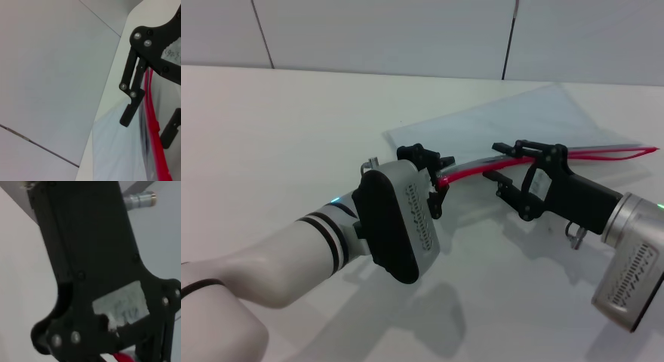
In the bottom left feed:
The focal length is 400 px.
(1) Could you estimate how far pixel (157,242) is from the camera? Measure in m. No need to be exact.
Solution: 0.78
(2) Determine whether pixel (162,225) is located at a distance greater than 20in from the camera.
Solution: yes
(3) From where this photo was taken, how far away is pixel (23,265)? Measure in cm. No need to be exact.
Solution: 55
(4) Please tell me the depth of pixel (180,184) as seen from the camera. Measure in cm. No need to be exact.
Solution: 85
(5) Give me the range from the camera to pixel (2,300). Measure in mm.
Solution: 461
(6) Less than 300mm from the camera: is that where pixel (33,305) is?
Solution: no
